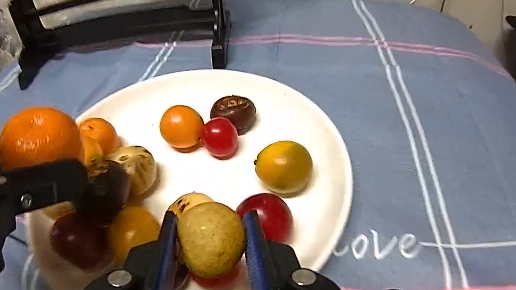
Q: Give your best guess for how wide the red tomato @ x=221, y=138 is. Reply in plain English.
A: I'd estimate 1.1 in.
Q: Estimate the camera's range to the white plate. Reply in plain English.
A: The white plate sits about 10.4 in away.
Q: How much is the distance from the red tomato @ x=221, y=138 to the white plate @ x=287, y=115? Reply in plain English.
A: I'd say 2.6 in.
